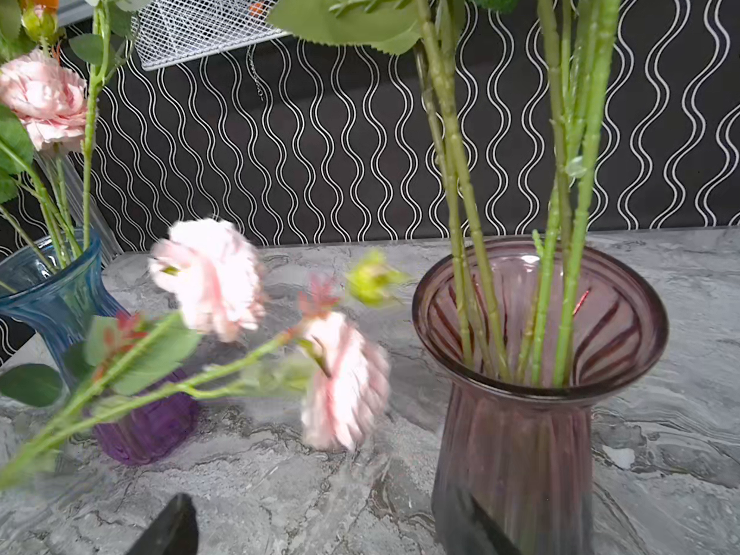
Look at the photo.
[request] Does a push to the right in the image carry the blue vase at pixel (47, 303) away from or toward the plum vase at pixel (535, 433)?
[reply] toward
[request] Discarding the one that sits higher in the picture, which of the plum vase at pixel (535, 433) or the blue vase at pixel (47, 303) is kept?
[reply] the plum vase
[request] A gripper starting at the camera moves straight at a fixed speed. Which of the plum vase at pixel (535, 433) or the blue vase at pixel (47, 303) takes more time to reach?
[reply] the blue vase
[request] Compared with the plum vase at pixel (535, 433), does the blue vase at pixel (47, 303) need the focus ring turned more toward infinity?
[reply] yes
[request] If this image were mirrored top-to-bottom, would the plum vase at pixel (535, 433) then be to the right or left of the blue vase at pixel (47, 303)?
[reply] right
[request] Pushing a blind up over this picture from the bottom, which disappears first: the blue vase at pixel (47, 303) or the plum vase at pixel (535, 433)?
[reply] the plum vase
